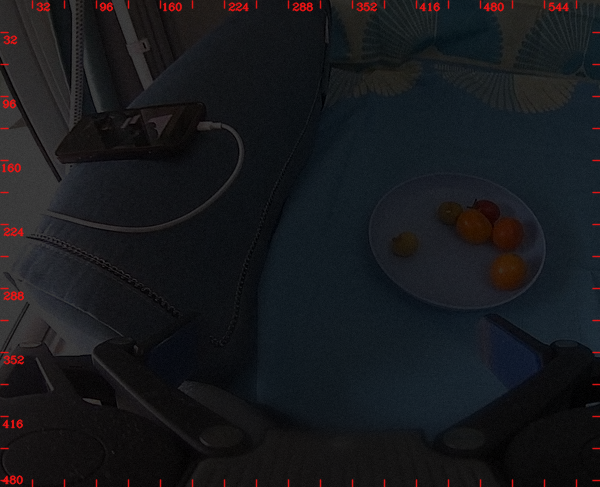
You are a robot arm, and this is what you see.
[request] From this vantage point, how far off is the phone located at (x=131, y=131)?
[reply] 374 mm
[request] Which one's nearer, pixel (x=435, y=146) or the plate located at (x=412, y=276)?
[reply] the plate located at (x=412, y=276)
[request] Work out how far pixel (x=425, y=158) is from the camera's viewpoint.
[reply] 545 mm
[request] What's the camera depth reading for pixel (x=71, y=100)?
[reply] 676 mm
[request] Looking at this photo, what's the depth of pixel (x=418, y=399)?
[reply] 338 mm
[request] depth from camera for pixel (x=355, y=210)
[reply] 493 mm
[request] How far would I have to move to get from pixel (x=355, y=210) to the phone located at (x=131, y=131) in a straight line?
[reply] 272 mm
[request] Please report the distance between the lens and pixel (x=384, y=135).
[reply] 586 mm
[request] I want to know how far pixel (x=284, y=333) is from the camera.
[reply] 381 mm
